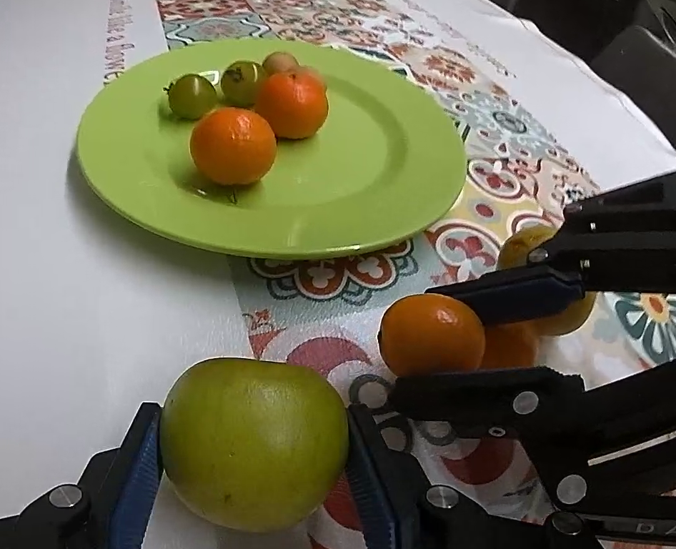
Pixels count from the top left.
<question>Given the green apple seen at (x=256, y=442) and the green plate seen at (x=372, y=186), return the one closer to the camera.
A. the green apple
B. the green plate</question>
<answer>A</answer>
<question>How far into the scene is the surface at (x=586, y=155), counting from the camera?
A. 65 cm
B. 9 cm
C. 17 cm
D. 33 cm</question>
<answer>D</answer>
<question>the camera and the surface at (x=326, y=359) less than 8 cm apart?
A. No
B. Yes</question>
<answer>A</answer>
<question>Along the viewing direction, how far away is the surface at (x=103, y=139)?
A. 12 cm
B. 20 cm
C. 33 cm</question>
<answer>B</answer>
